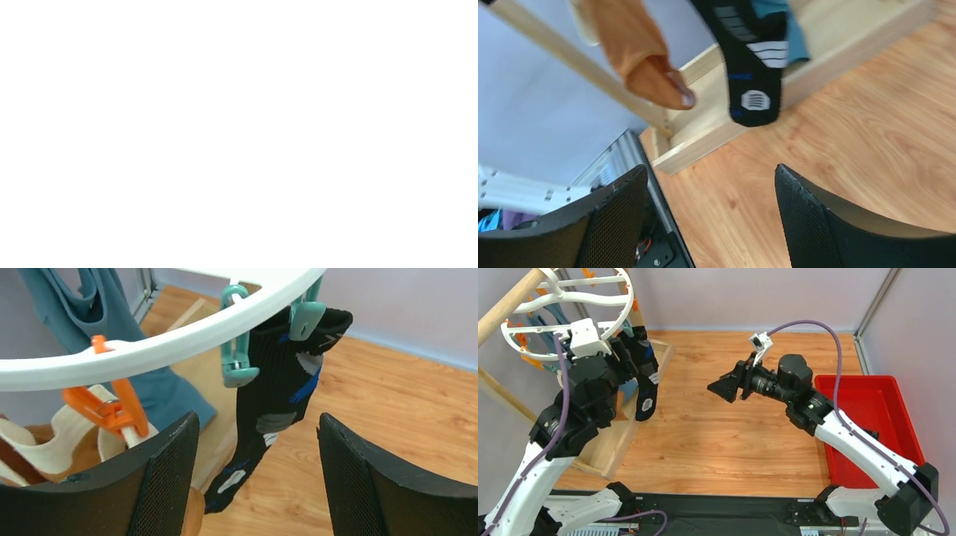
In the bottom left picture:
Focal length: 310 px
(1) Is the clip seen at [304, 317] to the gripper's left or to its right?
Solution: right
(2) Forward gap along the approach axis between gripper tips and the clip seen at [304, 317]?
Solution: 66 mm
